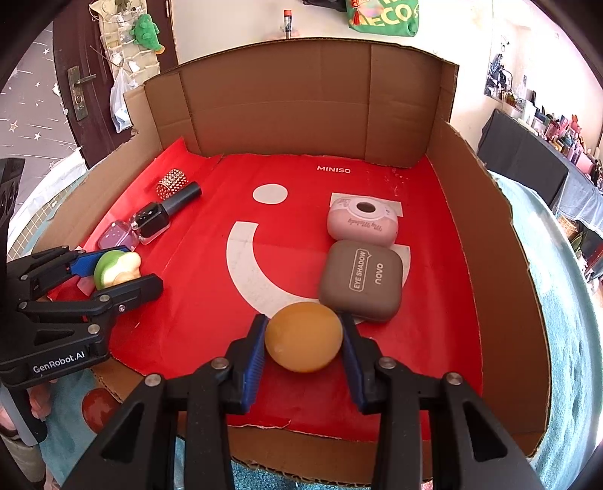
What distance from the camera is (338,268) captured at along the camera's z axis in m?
0.131

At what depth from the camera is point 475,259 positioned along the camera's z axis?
108 millimetres

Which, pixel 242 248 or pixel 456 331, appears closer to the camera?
pixel 456 331

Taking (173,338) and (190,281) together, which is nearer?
(173,338)

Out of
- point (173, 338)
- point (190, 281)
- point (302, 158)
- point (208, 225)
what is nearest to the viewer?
point (173, 338)

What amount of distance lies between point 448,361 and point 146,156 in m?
0.381

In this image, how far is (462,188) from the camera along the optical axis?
0.127m

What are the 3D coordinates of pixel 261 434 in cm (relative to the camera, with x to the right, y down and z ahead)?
(-1.8, 7.5, 7.8)

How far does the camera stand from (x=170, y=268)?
0.508 feet

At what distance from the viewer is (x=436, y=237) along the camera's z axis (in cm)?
15.4

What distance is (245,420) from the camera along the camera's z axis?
0.087m

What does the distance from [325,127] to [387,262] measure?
164 mm

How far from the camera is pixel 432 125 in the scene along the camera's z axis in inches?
6.88

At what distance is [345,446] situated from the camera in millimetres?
77

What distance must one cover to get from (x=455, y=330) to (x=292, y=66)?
9.94 inches

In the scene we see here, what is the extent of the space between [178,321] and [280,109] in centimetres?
21.9

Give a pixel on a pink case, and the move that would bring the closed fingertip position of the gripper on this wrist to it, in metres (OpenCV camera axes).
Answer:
[362, 222], offset (0.038, -0.061, 0.015)

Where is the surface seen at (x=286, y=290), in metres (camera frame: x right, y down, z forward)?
(-0.010, 0.018, 0.143)

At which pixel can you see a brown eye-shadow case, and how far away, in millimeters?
(360, 281), 124 millimeters
